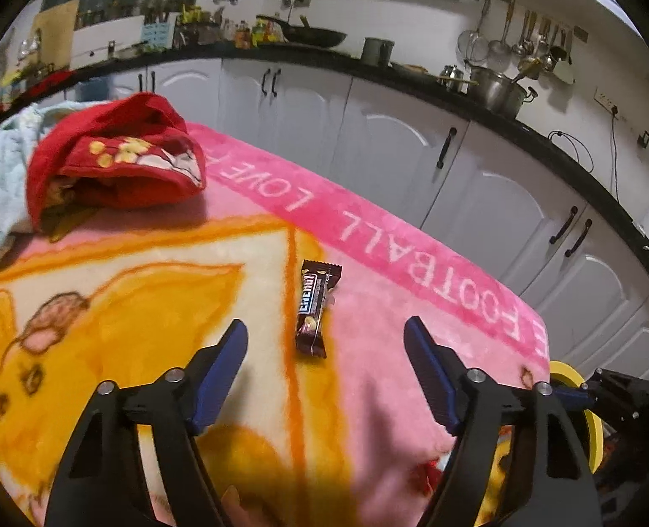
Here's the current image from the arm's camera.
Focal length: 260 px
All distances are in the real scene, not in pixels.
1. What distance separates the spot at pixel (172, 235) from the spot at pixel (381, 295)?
roughly 194 mm
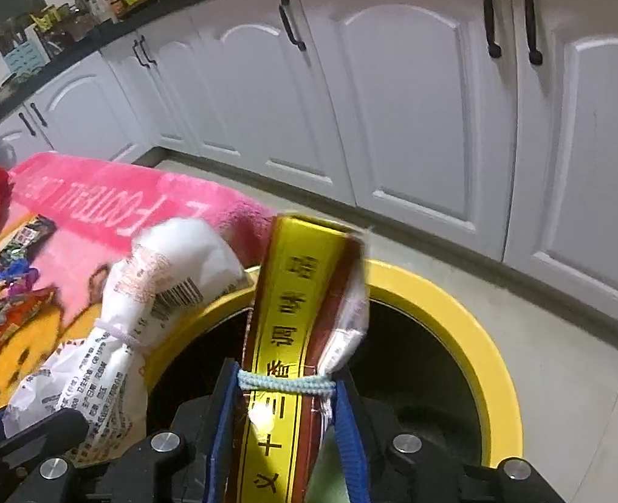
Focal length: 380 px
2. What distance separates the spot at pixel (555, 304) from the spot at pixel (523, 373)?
roughly 186 mm
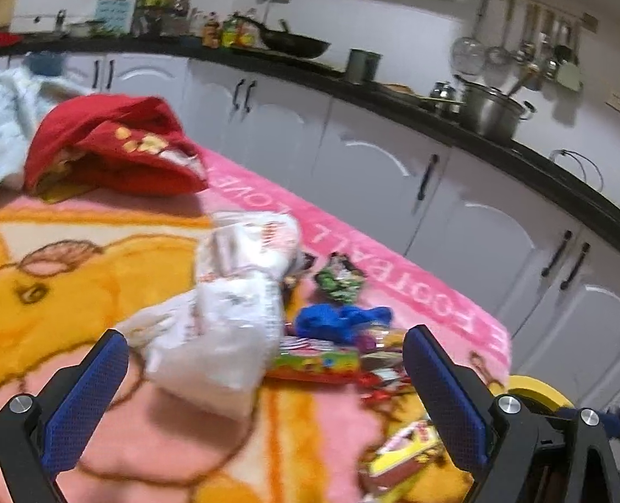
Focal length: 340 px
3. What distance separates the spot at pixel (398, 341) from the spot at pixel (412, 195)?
roughly 692 mm
